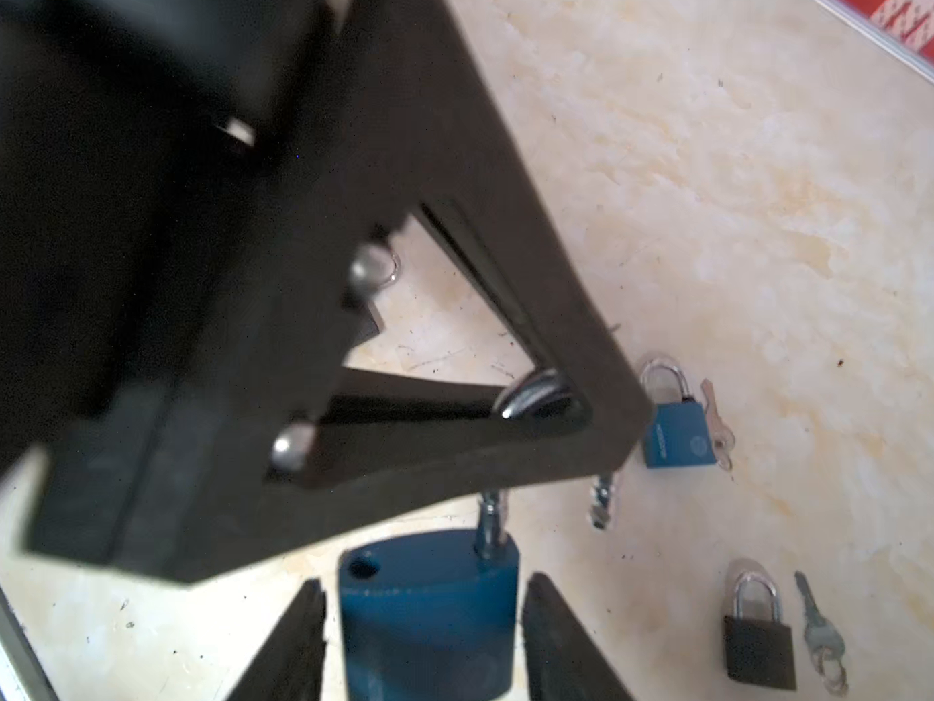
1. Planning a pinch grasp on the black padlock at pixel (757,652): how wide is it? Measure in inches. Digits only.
1.4
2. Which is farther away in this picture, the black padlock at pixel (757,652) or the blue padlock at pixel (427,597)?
black padlock
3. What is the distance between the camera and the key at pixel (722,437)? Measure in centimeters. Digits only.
27.4
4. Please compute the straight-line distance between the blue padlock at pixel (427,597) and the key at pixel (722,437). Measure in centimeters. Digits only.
26.5
